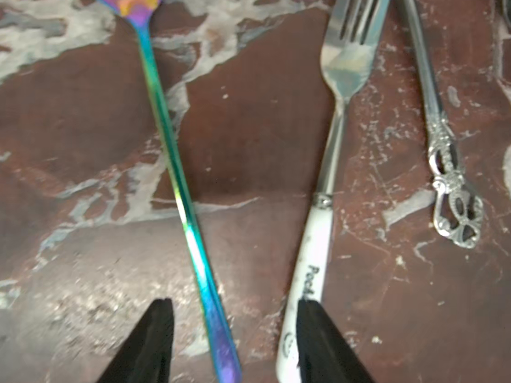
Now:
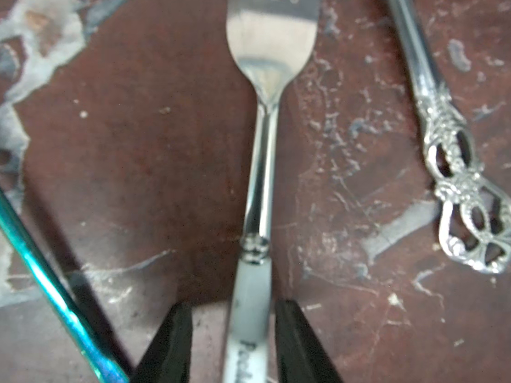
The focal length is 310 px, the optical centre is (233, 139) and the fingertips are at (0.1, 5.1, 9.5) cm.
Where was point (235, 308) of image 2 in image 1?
[306, 242]
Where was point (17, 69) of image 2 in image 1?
[193, 62]
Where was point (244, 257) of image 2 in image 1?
[318, 204]
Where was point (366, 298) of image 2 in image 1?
[381, 256]
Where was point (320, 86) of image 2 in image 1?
[369, 102]
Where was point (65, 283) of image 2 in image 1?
[191, 209]
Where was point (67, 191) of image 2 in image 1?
[203, 145]
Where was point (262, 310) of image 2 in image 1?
[325, 246]
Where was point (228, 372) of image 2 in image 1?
[296, 290]
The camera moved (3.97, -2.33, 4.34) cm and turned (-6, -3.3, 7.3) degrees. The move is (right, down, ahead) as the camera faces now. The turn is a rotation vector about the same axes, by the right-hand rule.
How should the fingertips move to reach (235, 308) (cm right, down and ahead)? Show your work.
Match in image 1: (306, 242)
Lens distortion: small
With the camera's turn undone = (306, 242) rotated by (6, 3.3, -7.3) degrees = (333, 197)
Shift in y = 197 − 308 = -111 px
Pixels from centre = 197 − 139 = 58 px
Depth = (focal length × move down − pixels from centre × move ahead) / shift = (310 × (-2.33) − 58 × 4.34) / (-111) = (-722.3 − 251.72) / (-111) = -974.02 / (-111) = 8.8 cm
Right of the camera ≈ 0.1 cm
Down from the camera ≈ 4.5 cm
Offset = (right, down, depth) − fingertips = (0.1, 4.5, 8.8) − (0.1, 5.1, 9.5) = (0.0, -0.6, -0.7) cm
If I closed now, would that point be between the fingertips? yes
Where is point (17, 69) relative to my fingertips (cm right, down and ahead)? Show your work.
Match in image 1: (193, 62)
Lens distortion: small
With the camera's turn undone = (193, 62) rotated by (6, 3.3, -7.3) degrees = (198, 32)
Shift in x = 198 − 17 = 181 px
Pixels from centre = 198 − 233 = -35 px
Depth = (focal length × move right − pixels from centre × move ahead) / shift = (310 × 3.97 − (-35) × 4.34) / 181 = (1230.7 − (-151.9)) / 181 = 1382.6 / 181 = 7.6 cm
Right of the camera = (x − centre x) × depth / focal length = (17 − 233) × 7.6 / 310 = -5.3 cm
Down from the camera = (y − centre y) × depth / focal length = (69 − 139) × 7.6 / 310 = -1.7 cm
Offset = (right, down, depth) − fingertips = (-5.3, -1.7, 7.6) − (0.1, 5.1, 9.5) = (-5.4, -6.8, -1.9) cm
If I closed now, would that point be between the fingertips? no
